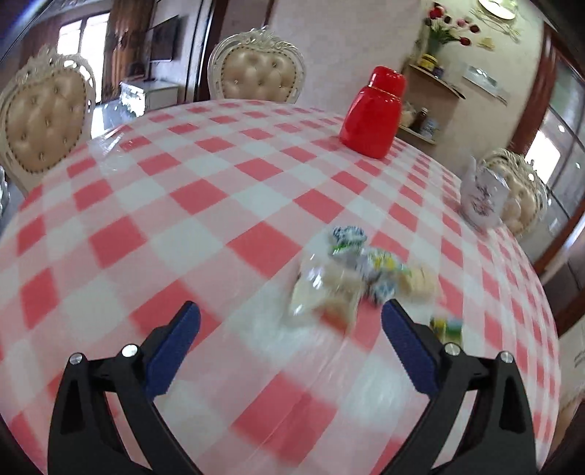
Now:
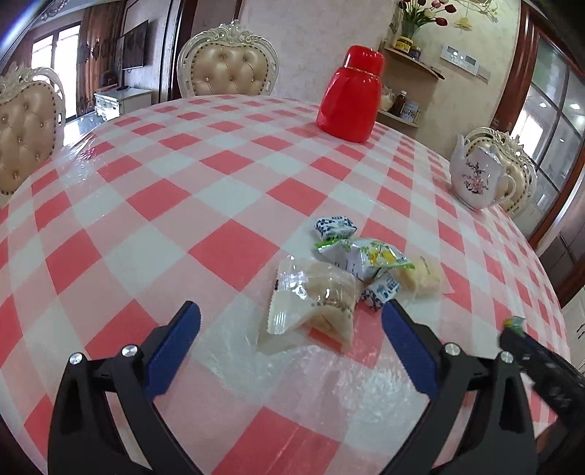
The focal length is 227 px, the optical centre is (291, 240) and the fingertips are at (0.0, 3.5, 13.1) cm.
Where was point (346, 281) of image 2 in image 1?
[354, 279]
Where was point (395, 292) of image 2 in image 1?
[393, 292]
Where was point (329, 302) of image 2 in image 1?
[338, 294]
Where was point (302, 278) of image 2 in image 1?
[320, 272]
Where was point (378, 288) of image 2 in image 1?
[380, 287]
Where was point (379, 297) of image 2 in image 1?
[380, 295]
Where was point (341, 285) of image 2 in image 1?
[350, 282]
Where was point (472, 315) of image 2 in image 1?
[462, 323]
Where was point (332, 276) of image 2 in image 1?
[343, 274]
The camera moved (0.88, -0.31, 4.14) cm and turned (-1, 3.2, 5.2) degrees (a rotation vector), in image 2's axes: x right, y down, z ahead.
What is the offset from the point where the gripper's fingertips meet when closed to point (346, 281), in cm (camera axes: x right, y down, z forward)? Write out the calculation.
In image 1: (354, 279)
Lens distortion: small
Corrected for the turn = (354, 279) rotated by (1, -3.2, -5.2) degrees = (343, 269)
Shift in y = 269 - 281 = -12 px
Pixels from centre = 269 - 240 = 29 px
Depth = (focal length · move down - pixels from centre · move ahead) / shift = (227 · (-0.31) - 29 · 4.14) / (-12) = (-70.37 - 120.06) / (-12) = -190.43 / (-12) = 15.9 cm
Right of the camera ≈ 4.0 cm
Down from the camera ≈ 3.0 cm
Offset = (right, down, depth) - fingertips = (4.0, 3.0, 15.9) - (0.0, 3.5, 13.1) = (4.0, -0.5, 2.8) cm
Between the fingers? no
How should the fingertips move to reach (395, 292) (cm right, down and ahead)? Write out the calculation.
In image 1: (393, 292)
Lens distortion: too large to triangulate
Estimated depth ≈ 16.9 cm
Right of the camera ≈ 8.5 cm
Down from the camera ≈ 4.3 cm
Offset = (right, down, depth) - fingertips = (8.5, 4.3, 16.9) - (0.0, 3.5, 13.1) = (8.5, 0.8, 3.8) cm
Between the fingers? no
